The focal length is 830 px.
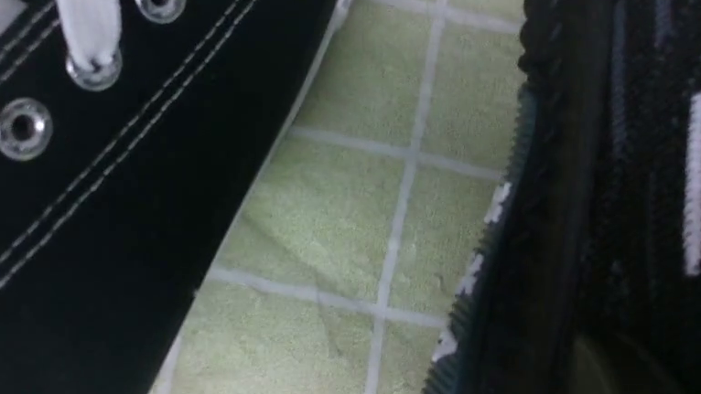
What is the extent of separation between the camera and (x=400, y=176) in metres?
0.211

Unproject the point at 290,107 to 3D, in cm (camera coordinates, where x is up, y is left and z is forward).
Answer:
(1.9, 1.3, 17.8)

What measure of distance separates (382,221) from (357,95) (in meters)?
0.033

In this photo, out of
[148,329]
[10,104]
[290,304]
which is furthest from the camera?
[290,304]

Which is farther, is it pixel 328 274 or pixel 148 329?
pixel 328 274

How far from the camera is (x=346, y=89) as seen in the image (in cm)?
21.1

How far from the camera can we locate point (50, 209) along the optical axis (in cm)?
13.9

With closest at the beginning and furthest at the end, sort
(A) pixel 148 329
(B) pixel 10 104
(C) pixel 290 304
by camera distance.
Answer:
(B) pixel 10 104
(A) pixel 148 329
(C) pixel 290 304

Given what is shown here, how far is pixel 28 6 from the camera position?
133 millimetres

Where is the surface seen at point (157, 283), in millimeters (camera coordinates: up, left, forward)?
(-17, 37, 156)

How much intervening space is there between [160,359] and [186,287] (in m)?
0.015

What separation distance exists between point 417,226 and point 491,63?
0.157 ft

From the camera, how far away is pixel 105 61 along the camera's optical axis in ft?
0.468

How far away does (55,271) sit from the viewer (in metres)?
0.140

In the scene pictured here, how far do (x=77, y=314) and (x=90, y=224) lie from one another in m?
0.016

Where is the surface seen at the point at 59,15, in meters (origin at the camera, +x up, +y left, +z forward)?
(0.030, 0.048, 0.136)

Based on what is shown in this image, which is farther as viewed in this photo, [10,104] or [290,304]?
[290,304]

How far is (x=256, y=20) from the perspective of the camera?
0.542ft

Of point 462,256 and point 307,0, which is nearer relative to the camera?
point 307,0

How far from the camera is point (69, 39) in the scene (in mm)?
137

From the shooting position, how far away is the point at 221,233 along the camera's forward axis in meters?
0.169

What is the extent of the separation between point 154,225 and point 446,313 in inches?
3.35
